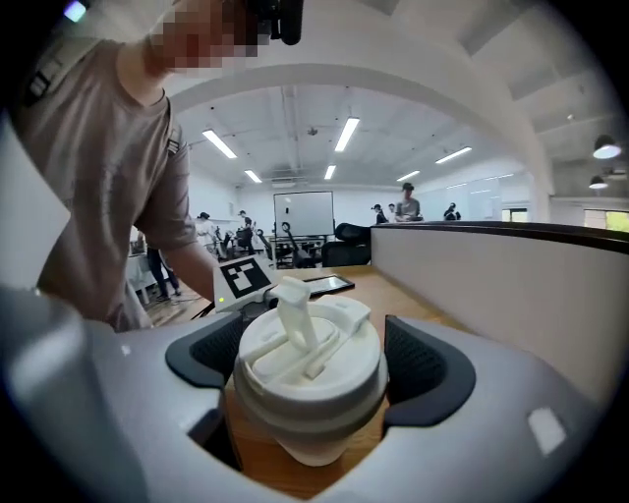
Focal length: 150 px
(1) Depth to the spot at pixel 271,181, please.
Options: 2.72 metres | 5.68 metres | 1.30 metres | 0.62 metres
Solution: 5.68 metres
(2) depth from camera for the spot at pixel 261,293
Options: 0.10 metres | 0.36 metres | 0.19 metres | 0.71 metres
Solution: 0.19 metres
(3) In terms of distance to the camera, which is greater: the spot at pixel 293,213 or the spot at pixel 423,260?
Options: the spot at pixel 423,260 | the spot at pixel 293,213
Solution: the spot at pixel 293,213
